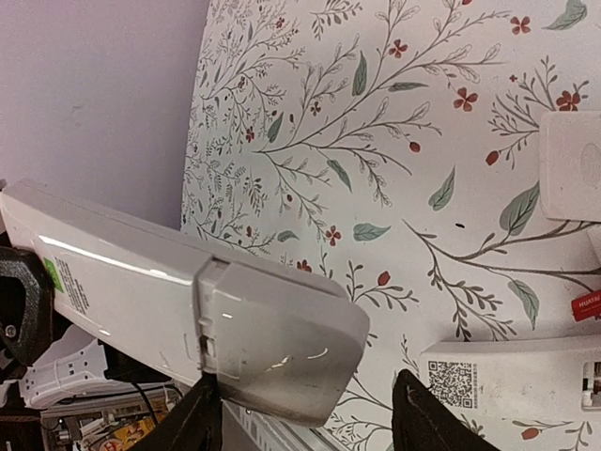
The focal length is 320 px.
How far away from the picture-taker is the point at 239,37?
36.4 centimetres

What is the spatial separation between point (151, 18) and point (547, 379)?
0.693 meters

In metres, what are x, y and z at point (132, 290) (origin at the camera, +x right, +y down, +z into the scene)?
(-0.045, 0.018, 0.077)

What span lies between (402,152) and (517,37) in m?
0.099

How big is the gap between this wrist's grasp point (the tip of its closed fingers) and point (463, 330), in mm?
106

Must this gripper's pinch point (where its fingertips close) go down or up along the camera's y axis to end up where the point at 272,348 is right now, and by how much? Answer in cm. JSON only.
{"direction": "up", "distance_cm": 2.3}

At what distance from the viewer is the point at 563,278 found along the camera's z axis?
0.112m

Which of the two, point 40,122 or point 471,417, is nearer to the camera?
point 471,417

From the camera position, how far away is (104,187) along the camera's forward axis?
0.489 meters

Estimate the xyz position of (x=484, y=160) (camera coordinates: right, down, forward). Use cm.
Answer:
(9.4, -3.3, 14.5)

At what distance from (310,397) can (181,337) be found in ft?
0.126

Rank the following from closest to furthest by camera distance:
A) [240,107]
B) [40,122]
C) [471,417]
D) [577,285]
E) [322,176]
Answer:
[577,285]
[471,417]
[322,176]
[240,107]
[40,122]

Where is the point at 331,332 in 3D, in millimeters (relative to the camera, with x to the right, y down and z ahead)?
(6, 23, 66)

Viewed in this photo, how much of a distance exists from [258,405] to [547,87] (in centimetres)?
18.0

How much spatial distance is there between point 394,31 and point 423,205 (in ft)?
0.389

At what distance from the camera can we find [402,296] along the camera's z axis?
7.39 inches

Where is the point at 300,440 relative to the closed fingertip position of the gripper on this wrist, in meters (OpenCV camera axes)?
(-0.003, 0.165, 0.180)

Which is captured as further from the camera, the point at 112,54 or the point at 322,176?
the point at 112,54

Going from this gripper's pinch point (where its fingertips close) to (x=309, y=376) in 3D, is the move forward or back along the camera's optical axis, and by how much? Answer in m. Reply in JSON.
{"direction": "back", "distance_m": 0.020}

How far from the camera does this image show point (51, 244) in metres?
0.083

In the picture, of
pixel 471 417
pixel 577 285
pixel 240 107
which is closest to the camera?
pixel 577 285

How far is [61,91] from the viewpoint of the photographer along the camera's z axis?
40.3 centimetres

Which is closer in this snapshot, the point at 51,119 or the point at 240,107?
the point at 240,107

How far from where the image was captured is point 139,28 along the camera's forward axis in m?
0.457

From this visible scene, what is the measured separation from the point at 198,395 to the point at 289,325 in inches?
1.48

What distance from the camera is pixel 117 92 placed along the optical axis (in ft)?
1.529

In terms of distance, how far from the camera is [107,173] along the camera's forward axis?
48.8 cm
